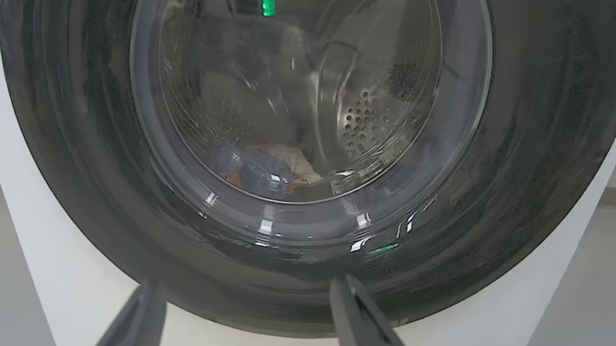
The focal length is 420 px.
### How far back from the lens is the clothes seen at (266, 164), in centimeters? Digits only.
39.9

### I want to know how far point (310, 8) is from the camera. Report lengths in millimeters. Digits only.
339

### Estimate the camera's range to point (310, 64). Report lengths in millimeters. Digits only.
361

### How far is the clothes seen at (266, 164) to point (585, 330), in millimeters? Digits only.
712

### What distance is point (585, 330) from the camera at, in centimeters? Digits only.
76.3

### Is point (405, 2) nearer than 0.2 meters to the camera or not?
no

